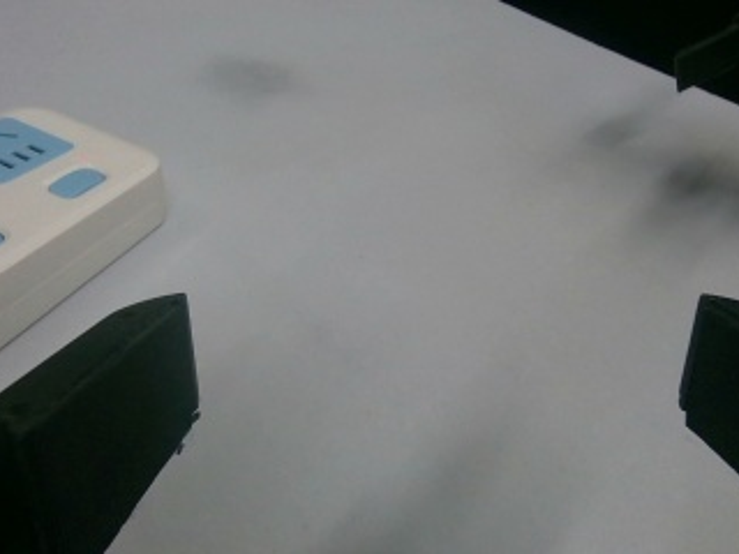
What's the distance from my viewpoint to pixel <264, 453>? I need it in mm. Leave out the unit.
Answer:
160
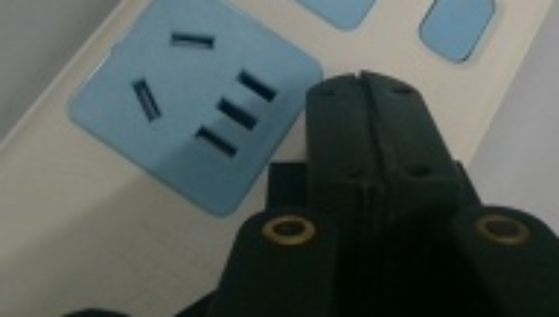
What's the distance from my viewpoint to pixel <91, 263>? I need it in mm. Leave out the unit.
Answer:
105
